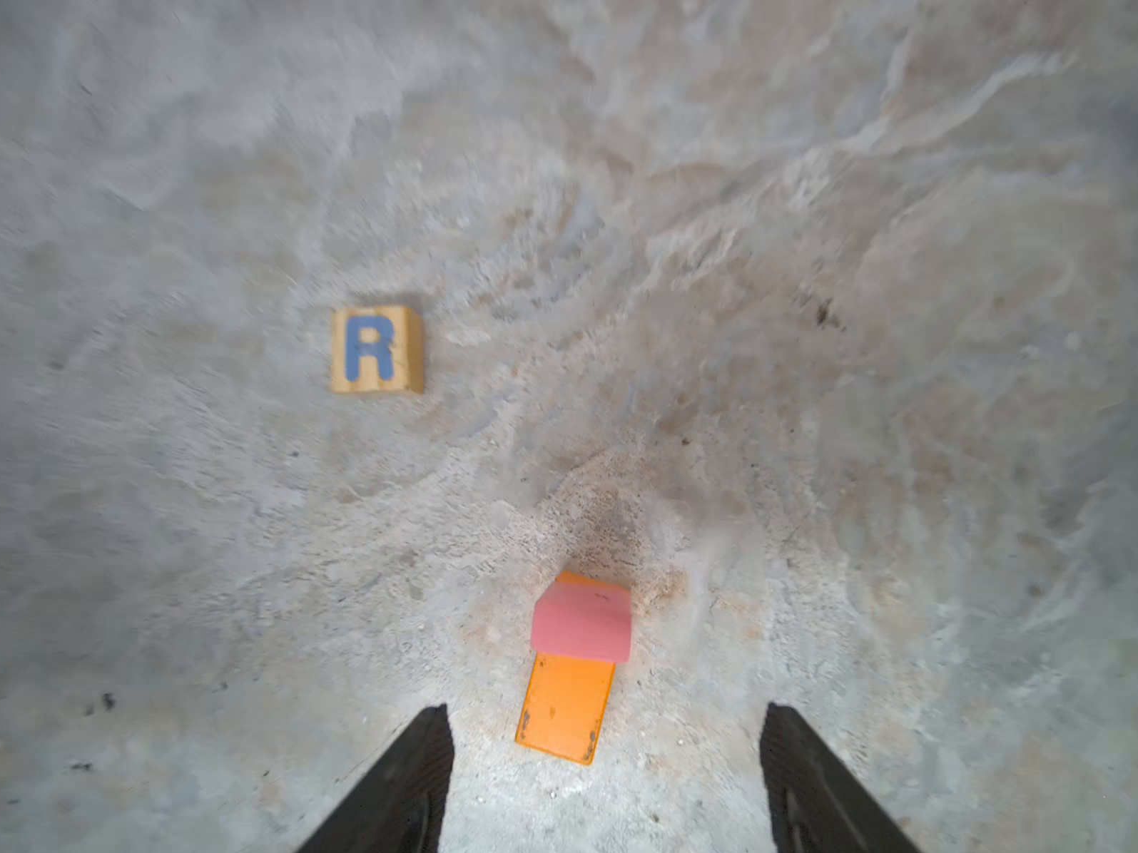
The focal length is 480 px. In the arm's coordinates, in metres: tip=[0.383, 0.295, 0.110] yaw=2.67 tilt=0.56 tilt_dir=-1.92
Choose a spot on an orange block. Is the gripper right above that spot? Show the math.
Orange block: at (566, 708)
Spot straight below the gripper: (610, 660)
Offset right in the picture ≈ -0.018 m
Offset up in the picture ≈ -0.025 m
Picture right, in the arm's axes = (cos(yaw), sin(yaw)) = (cos(2.67), sin(2.67)) = (-0.891, 0.454)
Picture up, in the arm's axes = (-sin(yaw), cos(yaw)) = (-0.454, -0.891)
Move = offset right × picture right + offset up × picture up = -0.018 × (-0.891, 0.454) + (-0.025) × (-0.454, -0.891) = (0.027, 0.014) m
Target = tip + move = (0.383, 0.295) + (0.027, 0.014) = (0.410, 0.309) m
Length of the move = √(0.027² + 0.014²) = 0.030 m
Lined up (within 0.02 m)? 0.030 ≥ 0.02, so no
